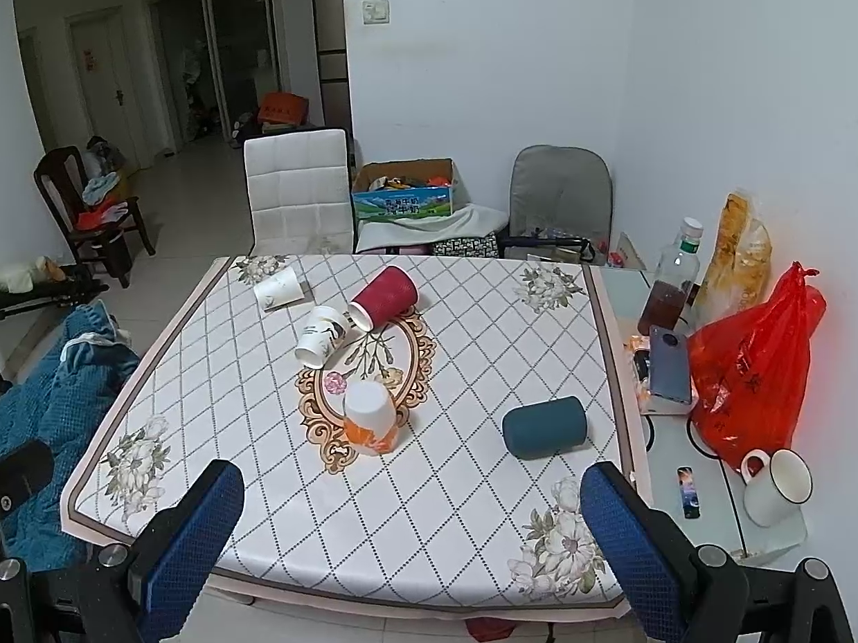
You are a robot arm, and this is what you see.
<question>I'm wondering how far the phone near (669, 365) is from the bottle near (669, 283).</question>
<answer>15 cm</answer>
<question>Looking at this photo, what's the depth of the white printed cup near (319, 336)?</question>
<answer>77 cm</answer>
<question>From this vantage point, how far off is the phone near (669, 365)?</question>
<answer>65 cm</answer>
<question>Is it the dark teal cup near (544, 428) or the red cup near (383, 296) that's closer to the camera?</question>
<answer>the dark teal cup</answer>
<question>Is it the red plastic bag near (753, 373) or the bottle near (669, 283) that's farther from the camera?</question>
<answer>the bottle</answer>
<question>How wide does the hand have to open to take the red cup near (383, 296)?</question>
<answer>8 cm</answer>
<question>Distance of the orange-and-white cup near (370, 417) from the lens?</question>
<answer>63 cm</answer>
